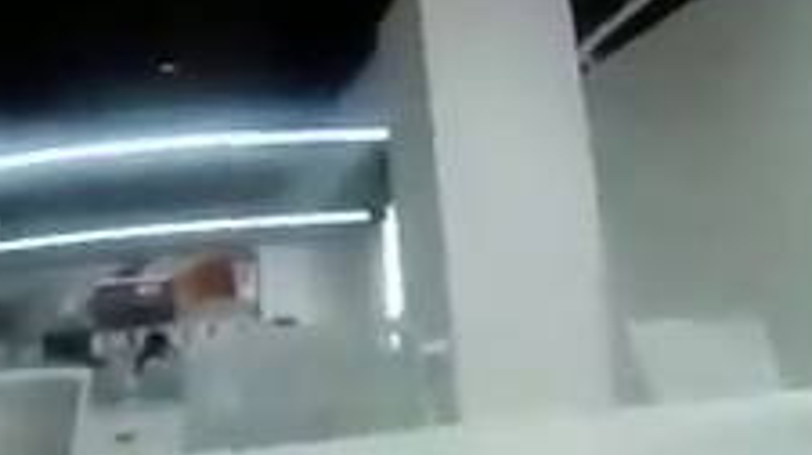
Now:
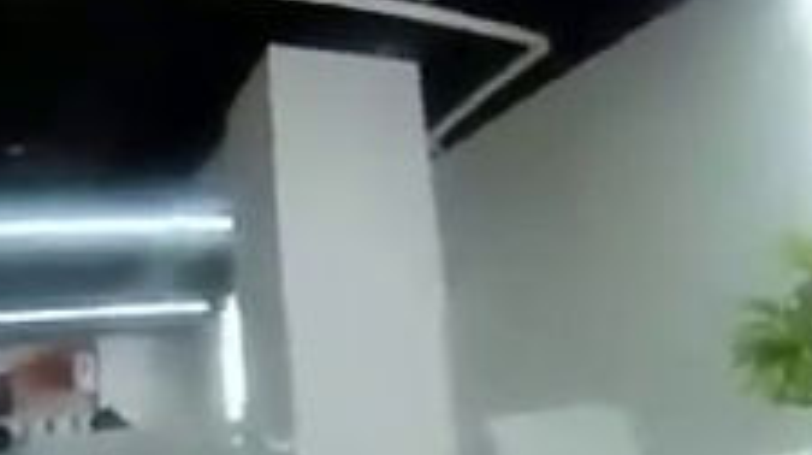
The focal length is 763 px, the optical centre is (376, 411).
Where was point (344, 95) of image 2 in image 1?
[494, 10]
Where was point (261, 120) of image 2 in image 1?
[412, 35]
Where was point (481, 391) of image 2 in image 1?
[631, 296]
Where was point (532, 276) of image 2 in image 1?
[682, 187]
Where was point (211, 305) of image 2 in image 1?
[371, 213]
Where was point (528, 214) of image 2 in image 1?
[678, 126]
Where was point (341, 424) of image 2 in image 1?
[494, 329]
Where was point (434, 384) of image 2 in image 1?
[586, 292]
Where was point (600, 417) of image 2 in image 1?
[738, 325]
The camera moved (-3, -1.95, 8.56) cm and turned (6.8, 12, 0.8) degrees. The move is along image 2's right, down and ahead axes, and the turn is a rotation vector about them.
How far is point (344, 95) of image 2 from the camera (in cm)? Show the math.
Same point in image 1: (494, 10)
Lens distortion: too large to triangulate
Depth ≈ 301.1 cm
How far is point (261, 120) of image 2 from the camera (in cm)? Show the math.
Same point in image 1: (412, 35)
Lens distortion: too large to triangulate
Depth ≈ 300.0 cm
